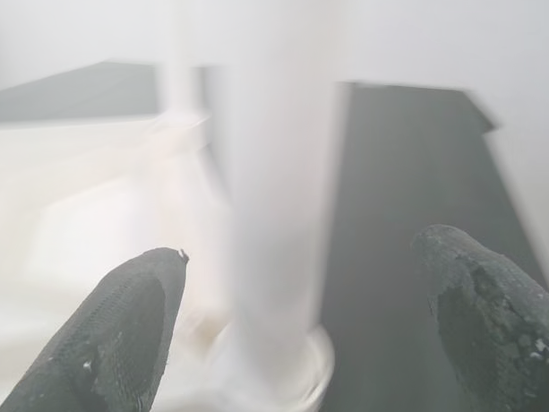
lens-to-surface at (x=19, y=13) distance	80.7 centimeters
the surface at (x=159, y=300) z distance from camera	8.2 centimeters
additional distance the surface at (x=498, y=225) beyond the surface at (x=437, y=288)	22.0 centimeters
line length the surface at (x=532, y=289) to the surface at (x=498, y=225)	27.9 centimeters
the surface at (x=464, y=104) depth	58.0 centimeters
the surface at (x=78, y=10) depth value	77.8 centimeters
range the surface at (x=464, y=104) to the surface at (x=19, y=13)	94.6 centimeters
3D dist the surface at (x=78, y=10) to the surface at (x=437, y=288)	94.4 centimeters
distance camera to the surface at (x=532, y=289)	6.7 centimeters
